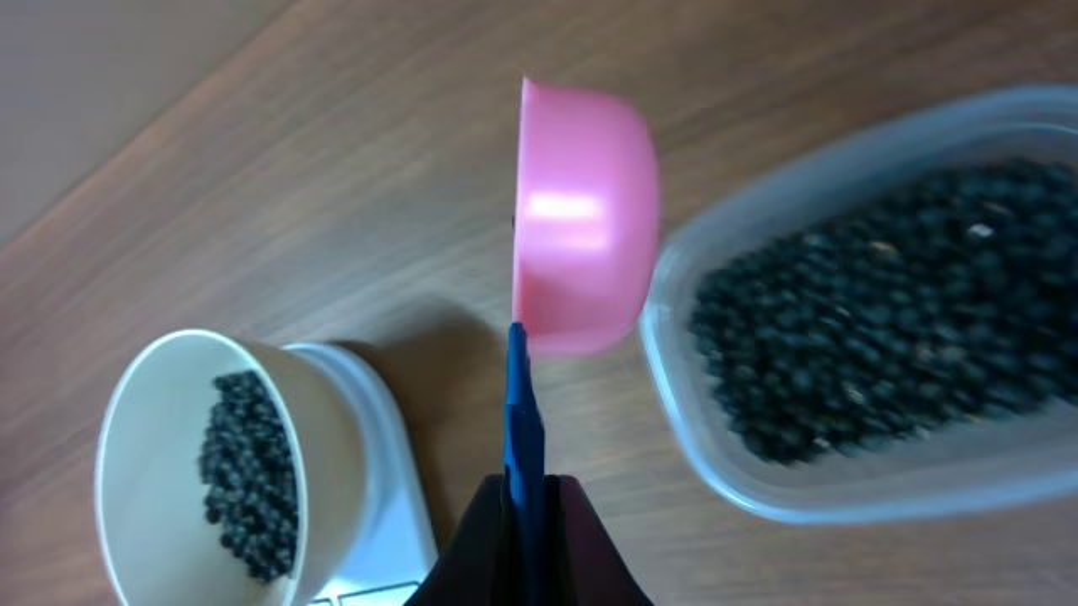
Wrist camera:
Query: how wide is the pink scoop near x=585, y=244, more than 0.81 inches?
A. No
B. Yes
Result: B
